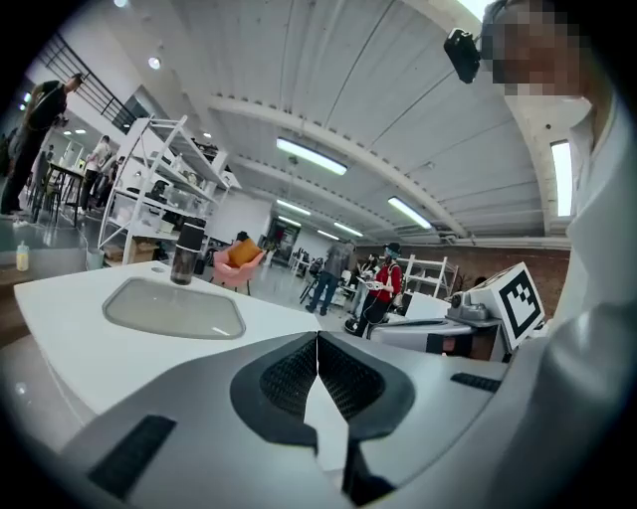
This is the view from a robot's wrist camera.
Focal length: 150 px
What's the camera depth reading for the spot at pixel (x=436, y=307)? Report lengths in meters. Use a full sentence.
The spot at pixel (x=436, y=307) appears at a camera distance of 0.94 meters.
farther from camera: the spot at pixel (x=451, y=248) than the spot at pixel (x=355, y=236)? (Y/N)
N
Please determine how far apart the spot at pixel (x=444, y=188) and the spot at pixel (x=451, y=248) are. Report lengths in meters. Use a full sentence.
From the spot at pixel (x=444, y=188) to the spot at pixel (x=451, y=248) it is 1.95 meters.
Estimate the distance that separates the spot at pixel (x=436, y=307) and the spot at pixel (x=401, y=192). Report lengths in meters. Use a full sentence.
Measured in 3D, the distance from the spot at pixel (x=436, y=307) to the spot at pixel (x=401, y=192) is 2.61 meters.
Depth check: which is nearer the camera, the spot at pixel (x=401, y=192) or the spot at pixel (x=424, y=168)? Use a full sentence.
In this photo, of the spot at pixel (x=401, y=192) and the spot at pixel (x=424, y=168), the one closer to the camera is the spot at pixel (x=424, y=168).
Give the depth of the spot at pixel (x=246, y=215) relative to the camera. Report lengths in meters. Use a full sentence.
The range from the camera to the spot at pixel (x=246, y=215) is 5.62 meters.
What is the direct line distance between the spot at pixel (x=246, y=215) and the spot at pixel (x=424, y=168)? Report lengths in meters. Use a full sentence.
The segment joining the spot at pixel (x=246, y=215) and the spot at pixel (x=424, y=168) has a length of 5.85 meters.
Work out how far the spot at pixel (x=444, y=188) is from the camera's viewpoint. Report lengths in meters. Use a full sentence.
The spot at pixel (x=444, y=188) lies at roughly 2.02 meters from the camera.
